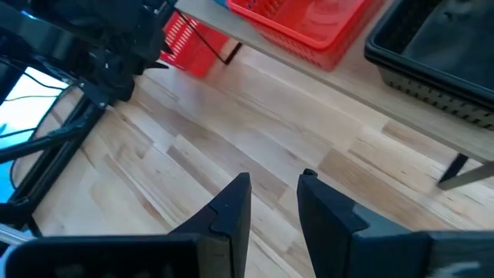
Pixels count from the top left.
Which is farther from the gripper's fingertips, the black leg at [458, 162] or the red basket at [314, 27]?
black leg
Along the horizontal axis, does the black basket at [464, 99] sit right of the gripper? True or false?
true
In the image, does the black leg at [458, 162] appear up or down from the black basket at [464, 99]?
down
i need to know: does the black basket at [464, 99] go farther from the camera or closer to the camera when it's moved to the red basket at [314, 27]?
farther
